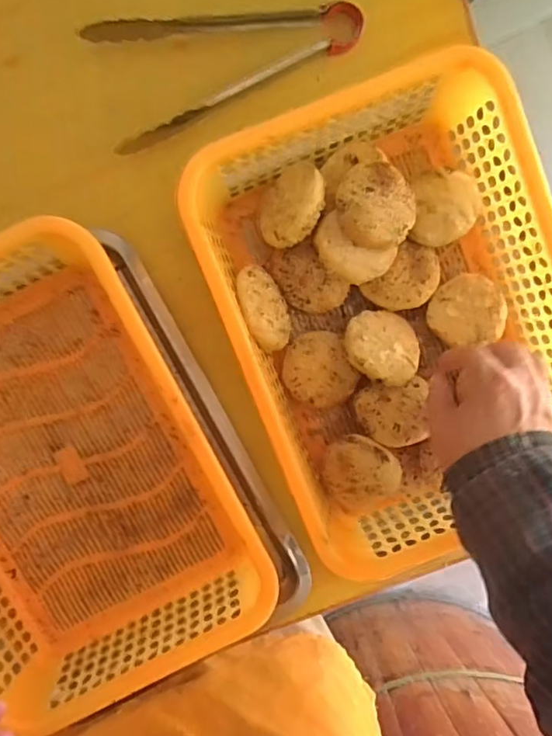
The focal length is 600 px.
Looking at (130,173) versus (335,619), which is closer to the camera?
(130,173)

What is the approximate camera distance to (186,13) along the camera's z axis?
0.53 meters

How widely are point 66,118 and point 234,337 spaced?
0.25 meters

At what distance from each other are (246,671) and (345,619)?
62.8cm

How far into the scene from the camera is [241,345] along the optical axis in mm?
444

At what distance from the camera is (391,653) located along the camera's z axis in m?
0.98

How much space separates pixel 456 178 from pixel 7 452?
1.501 feet

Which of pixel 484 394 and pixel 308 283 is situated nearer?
pixel 484 394

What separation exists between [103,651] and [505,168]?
52.5cm

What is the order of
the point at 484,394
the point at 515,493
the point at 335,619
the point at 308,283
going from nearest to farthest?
the point at 515,493 → the point at 484,394 → the point at 308,283 → the point at 335,619

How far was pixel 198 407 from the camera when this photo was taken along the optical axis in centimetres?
53.1

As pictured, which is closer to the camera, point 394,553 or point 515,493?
point 515,493

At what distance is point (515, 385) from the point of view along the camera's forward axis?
0.41 metres

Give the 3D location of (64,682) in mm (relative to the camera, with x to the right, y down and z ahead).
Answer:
(-180, 268, 492)

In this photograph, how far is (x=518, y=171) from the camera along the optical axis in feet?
1.52

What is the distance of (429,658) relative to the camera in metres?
0.97

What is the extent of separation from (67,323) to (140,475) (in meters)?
0.15

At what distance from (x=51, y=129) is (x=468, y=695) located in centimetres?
87.3

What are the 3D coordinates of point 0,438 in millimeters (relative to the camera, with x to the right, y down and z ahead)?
(-246, 63, 530)

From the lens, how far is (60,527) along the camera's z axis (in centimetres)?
53.9

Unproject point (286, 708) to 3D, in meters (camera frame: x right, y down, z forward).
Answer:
(0.010, 0.299, 0.507)

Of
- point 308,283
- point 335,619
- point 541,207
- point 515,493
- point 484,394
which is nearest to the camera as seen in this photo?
point 515,493

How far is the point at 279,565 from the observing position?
54.1cm
